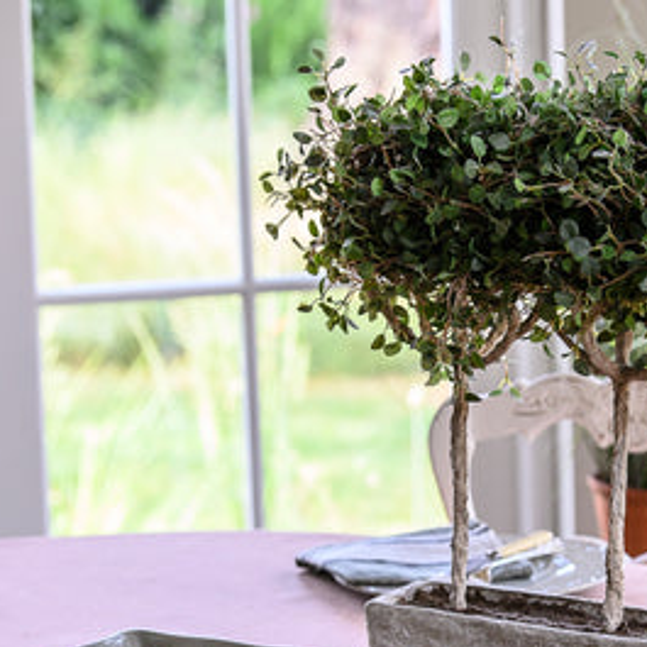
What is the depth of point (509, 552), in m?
3.317
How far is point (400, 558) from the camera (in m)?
3.338
